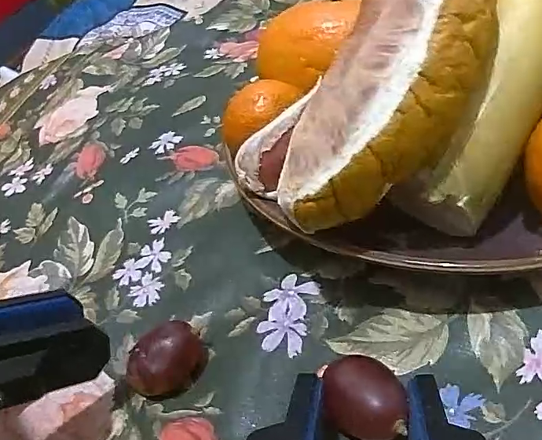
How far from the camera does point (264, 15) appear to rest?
0.316 meters

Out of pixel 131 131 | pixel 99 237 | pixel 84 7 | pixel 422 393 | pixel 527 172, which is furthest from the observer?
pixel 84 7

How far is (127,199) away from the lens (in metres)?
0.207

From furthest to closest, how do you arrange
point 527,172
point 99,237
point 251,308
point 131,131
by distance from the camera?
point 131,131 > point 99,237 > point 251,308 > point 527,172

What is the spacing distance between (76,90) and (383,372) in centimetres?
25.1

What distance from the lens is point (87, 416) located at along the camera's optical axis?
0.141 meters

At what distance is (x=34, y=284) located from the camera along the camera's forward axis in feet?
0.611

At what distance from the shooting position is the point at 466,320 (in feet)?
0.428

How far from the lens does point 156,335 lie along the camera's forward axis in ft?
0.469

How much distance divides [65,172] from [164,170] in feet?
0.206

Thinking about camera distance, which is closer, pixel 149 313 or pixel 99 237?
pixel 149 313

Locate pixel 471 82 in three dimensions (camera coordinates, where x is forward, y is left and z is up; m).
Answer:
(0.112, -0.049, 0.036)

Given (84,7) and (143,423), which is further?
(84,7)

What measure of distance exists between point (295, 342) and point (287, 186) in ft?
0.154

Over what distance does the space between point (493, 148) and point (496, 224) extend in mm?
31

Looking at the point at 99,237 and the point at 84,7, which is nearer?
the point at 99,237

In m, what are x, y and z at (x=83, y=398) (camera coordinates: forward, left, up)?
(0.147, 0.065, -0.057)

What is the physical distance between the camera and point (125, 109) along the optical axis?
25.5 centimetres

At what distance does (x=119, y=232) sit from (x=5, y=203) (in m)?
0.084

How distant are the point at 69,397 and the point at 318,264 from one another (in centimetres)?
9.8

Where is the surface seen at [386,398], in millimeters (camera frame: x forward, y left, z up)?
(107, -27, -42)

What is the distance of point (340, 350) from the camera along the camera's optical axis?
0.138m

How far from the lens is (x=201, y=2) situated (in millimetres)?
855
